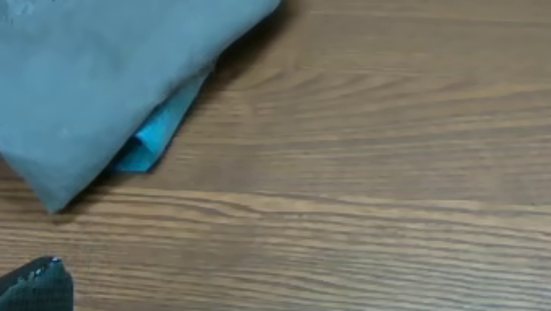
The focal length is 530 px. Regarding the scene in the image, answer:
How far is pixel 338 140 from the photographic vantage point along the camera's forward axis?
0.340m

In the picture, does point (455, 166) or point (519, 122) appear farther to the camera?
point (519, 122)

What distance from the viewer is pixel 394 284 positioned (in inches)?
10.51

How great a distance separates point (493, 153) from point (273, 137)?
14.1 cm

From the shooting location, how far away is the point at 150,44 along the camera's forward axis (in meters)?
0.314

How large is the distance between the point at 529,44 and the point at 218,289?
1.037 ft

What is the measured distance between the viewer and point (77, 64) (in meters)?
0.300

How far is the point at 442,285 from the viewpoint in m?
0.265

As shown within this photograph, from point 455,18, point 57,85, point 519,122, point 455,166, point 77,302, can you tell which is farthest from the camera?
point 455,18

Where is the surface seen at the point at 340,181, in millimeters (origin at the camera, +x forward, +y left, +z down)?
(317, -39, 15)

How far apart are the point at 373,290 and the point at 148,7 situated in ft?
0.711

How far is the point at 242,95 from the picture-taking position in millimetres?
377

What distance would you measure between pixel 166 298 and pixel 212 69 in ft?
0.605

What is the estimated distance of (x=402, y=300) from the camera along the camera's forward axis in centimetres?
26.0

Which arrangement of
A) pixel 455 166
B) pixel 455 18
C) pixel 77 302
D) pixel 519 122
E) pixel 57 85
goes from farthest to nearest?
pixel 455 18
pixel 519 122
pixel 455 166
pixel 57 85
pixel 77 302

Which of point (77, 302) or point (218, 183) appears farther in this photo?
point (218, 183)

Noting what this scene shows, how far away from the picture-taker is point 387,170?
0.321 m

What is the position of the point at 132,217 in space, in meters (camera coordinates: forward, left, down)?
(0.305, 0.078, 0.033)

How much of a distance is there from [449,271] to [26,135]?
0.734ft

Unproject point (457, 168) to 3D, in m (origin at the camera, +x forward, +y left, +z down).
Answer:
(0.320, -0.113, 0.008)

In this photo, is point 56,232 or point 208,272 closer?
point 208,272

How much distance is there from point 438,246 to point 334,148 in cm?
9.1

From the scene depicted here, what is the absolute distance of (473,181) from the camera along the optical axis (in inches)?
12.27
